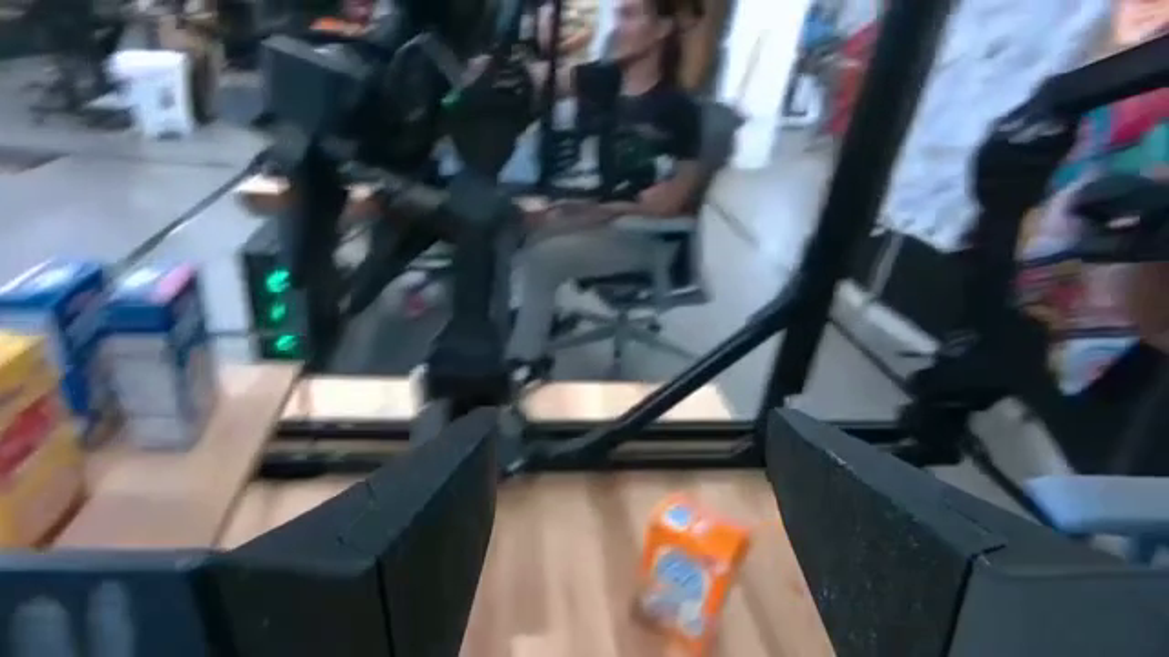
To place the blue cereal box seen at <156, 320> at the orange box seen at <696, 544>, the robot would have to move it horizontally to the right in the image.
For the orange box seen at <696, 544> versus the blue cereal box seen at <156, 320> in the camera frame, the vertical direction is down.
